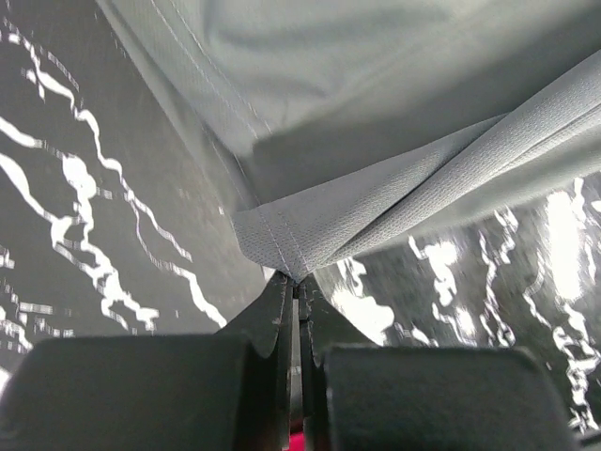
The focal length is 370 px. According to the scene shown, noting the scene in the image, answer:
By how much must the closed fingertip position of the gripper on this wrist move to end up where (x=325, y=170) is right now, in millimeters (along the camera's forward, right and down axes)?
(40, 14, -49)

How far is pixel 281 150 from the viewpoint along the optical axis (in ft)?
0.594

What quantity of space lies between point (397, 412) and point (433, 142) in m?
0.175

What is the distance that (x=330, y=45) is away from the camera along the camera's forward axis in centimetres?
15.7

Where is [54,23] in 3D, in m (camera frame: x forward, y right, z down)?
(0.142, -0.097, -0.081)

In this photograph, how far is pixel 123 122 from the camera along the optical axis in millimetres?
165

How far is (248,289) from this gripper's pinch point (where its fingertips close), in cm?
8.6

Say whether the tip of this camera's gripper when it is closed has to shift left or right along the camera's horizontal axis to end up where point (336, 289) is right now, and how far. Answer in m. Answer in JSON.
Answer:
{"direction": "right", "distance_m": 0.024}

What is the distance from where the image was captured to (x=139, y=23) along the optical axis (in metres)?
0.145

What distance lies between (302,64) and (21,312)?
21.7 cm

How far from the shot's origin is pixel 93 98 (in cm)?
15.8

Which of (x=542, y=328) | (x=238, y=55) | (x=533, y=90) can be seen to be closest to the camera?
(x=238, y=55)

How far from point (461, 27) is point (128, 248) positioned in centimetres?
19.8

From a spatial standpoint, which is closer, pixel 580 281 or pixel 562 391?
pixel 580 281

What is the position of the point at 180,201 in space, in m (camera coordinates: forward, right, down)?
(0.190, -0.063, -0.014)

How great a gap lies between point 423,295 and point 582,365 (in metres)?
0.193

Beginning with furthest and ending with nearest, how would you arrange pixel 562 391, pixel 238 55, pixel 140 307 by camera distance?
pixel 562 391
pixel 140 307
pixel 238 55

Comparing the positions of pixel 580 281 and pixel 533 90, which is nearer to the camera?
pixel 533 90

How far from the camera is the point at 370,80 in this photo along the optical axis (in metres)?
0.167

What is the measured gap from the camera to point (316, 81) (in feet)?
0.541

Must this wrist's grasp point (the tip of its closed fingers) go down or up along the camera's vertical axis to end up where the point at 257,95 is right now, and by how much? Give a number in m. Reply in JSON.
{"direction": "up", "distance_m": 0.080}

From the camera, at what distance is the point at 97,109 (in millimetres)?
161

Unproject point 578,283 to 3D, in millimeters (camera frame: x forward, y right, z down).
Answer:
(258, 198, 39)

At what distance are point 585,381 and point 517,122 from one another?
29.4cm

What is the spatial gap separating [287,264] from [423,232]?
0.112 metres

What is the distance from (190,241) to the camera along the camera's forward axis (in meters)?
0.204

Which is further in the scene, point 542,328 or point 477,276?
point 542,328
